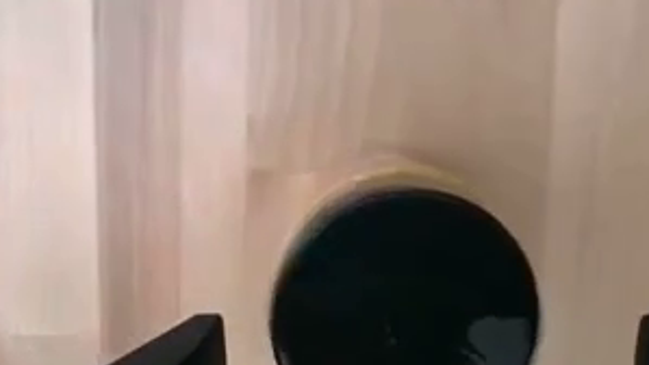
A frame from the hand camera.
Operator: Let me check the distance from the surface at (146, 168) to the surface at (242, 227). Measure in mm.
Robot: 34 mm
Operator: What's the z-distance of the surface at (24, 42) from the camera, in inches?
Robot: 8.7 in
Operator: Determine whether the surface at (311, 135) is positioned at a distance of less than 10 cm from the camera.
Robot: Nope
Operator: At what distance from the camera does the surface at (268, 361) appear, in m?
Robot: 0.227 m
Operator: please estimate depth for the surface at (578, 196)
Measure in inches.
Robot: 8.6 in
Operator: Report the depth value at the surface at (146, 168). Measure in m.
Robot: 0.222 m
